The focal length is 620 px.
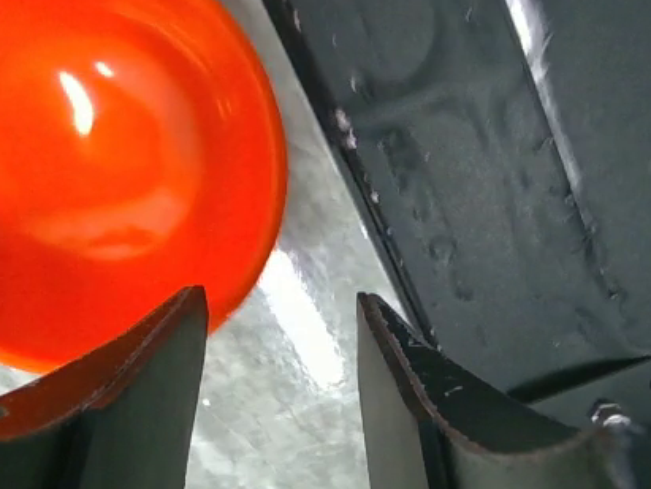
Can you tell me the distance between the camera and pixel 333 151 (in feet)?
0.67

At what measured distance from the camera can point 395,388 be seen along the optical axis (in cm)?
8.9

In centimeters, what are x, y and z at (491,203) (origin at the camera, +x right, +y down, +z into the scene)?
(5.5, -1.4, 20.6)

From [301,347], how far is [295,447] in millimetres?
42

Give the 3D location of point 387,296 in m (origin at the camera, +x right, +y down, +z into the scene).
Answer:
(0.021, 0.018, 0.219)

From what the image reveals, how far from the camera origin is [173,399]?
0.12m

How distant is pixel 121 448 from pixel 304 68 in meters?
0.14

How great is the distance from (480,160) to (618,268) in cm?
6.1

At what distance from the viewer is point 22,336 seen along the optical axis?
165 millimetres

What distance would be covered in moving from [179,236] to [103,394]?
0.10 meters

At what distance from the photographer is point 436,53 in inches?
7.54

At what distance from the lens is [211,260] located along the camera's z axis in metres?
0.17

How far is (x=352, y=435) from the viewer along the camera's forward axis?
236 millimetres

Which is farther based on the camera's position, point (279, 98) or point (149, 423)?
point (279, 98)

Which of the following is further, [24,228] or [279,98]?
[279,98]

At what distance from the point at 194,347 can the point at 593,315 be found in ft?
0.48

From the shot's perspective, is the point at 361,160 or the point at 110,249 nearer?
the point at 110,249

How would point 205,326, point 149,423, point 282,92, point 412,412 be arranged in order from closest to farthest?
1. point 412,412
2. point 149,423
3. point 205,326
4. point 282,92

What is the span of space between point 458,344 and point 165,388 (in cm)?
13.8

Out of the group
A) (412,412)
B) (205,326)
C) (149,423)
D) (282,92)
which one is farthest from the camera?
(282,92)

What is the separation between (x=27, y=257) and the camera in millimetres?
177

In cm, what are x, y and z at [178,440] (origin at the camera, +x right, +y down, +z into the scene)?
(-2.8, 3.8, 11.9)

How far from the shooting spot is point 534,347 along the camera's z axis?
222mm
